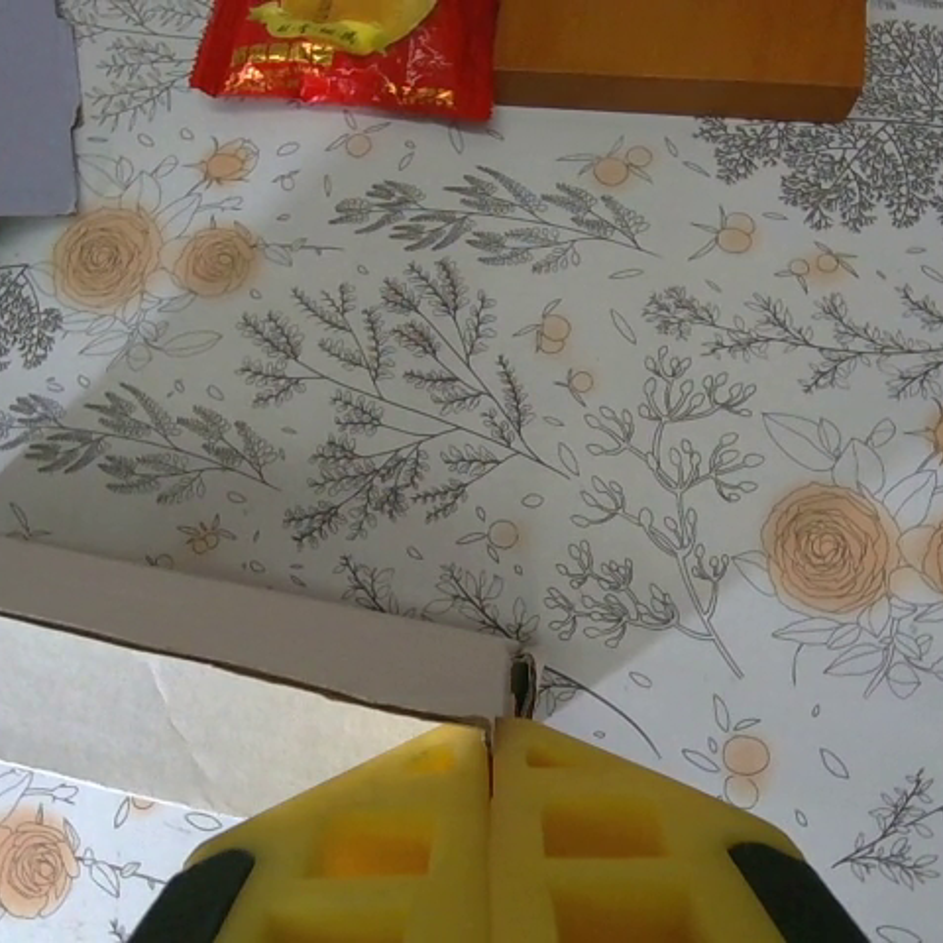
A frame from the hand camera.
Which direction, right or left, would a camera pan that heads away from the box located at 148,682?
right
If your gaze crosses the photo side to side and lands on the red packet located at 437,73 later than the wooden block located at 780,59, which edge is it heading toward, right or left?
left
To slide the red packet located at 437,73 horizontally in the image until it touches the wooden block located at 780,59, which way does the red packet located at 437,73 move, right or left?
right
